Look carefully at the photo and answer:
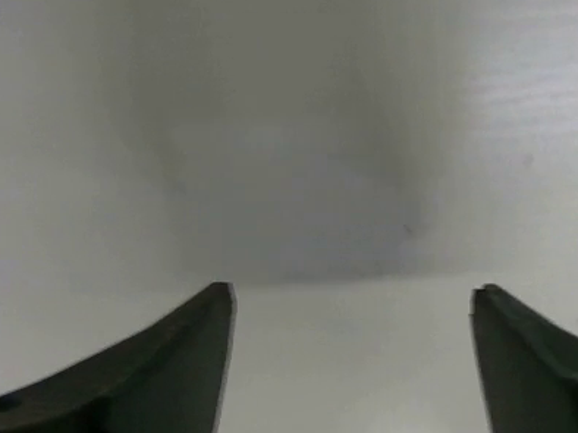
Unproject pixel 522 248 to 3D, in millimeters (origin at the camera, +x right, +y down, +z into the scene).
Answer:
(77, 11, 183)

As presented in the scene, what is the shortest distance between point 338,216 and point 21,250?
10.5cm

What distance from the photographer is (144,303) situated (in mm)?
212

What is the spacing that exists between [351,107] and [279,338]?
0.322 ft

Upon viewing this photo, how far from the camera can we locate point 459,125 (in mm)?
159

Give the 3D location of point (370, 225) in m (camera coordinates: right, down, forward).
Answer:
(0.026, 0.003, 0.183)

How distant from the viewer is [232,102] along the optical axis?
16.1 cm

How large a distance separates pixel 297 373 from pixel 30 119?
0.431ft

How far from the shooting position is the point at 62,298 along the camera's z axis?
0.21 m

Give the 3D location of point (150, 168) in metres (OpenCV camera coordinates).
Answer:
(-0.040, -0.014, 0.177)

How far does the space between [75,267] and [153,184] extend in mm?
47

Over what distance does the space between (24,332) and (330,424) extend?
0.13m

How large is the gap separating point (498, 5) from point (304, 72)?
5.2 cm

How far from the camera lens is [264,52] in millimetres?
151

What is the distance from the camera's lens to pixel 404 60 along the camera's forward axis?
0.487 feet

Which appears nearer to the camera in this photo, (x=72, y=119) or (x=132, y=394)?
(x=132, y=394)

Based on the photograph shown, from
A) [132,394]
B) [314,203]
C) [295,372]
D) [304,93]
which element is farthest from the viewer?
[295,372]

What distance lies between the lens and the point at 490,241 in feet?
0.60

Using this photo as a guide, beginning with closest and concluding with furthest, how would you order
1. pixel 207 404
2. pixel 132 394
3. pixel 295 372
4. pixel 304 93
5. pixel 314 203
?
pixel 132 394 → pixel 207 404 → pixel 304 93 → pixel 314 203 → pixel 295 372

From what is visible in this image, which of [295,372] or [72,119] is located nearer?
[72,119]

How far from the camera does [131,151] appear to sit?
6.84 inches

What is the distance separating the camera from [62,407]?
0.08m

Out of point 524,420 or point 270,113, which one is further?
point 270,113
